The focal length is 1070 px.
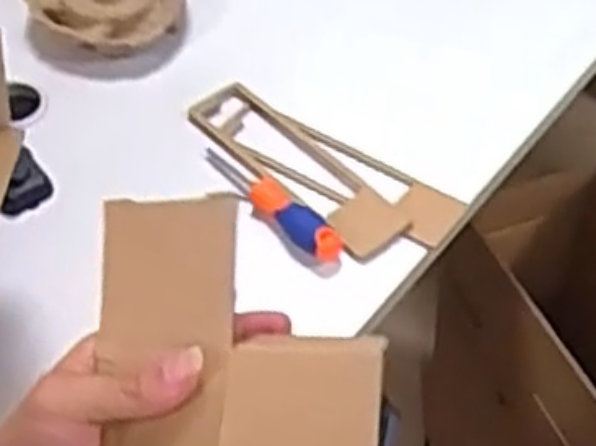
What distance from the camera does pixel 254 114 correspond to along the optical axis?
103.7 cm

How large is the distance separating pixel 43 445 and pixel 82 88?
666mm

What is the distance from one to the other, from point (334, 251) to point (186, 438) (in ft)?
1.560

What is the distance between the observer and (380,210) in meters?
0.966

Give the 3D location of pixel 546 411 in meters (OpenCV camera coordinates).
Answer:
(0.259, 0.196, 1.088)

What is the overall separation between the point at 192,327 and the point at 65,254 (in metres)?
0.653

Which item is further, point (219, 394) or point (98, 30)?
point (98, 30)

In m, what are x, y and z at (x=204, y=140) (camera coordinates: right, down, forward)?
(-0.086, -0.076, 1.033)

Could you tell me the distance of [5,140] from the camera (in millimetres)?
817

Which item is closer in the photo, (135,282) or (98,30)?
(135,282)

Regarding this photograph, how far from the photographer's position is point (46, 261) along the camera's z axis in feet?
3.625

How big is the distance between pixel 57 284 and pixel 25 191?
15.5 cm

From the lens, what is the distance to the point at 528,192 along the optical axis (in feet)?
4.086

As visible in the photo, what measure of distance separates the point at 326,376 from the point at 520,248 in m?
0.896

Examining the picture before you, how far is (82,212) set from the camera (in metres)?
1.081

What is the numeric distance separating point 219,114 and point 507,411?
1.486 ft

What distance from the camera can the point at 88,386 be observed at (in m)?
0.468

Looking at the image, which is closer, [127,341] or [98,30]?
[127,341]

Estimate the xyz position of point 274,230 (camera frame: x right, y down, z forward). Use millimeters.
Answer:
(-20, 7, 955)

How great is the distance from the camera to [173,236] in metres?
0.477

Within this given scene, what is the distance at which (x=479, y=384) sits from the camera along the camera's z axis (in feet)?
3.987
